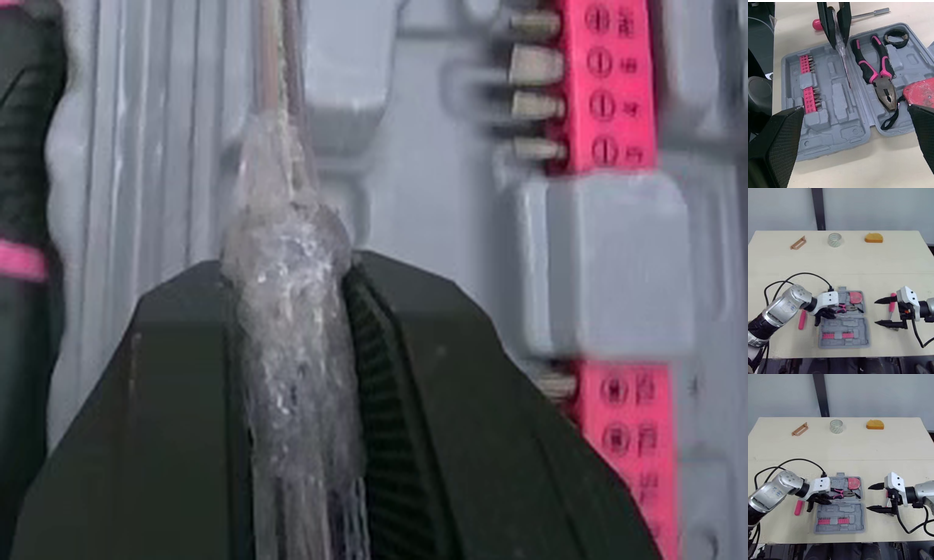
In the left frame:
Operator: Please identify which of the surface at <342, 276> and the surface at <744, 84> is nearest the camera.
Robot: surface at <342, 276>
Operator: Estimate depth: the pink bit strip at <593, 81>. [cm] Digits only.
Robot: 16.5
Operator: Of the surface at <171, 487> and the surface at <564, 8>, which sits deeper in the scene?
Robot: surface at <564, 8>
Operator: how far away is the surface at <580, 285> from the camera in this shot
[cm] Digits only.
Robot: 15.9
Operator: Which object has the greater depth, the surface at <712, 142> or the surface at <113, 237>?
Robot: surface at <712, 142>
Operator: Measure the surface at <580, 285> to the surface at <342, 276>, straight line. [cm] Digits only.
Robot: 7.4
